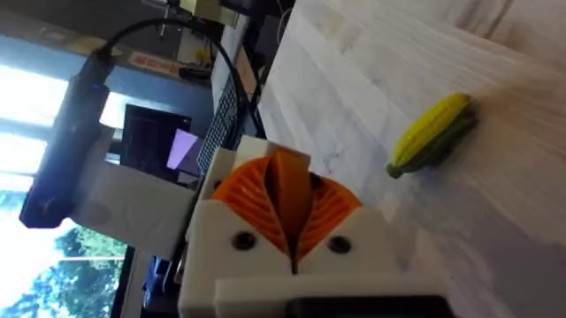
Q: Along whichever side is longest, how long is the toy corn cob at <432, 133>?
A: 9.4 centimeters
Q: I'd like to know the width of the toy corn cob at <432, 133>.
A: 4.0 centimeters
